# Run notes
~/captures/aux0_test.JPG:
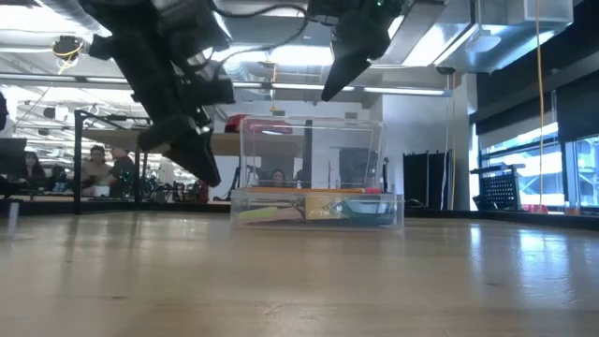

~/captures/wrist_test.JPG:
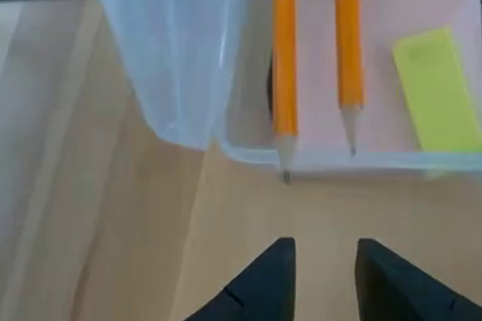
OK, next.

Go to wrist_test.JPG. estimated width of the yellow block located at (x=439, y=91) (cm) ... 2.4
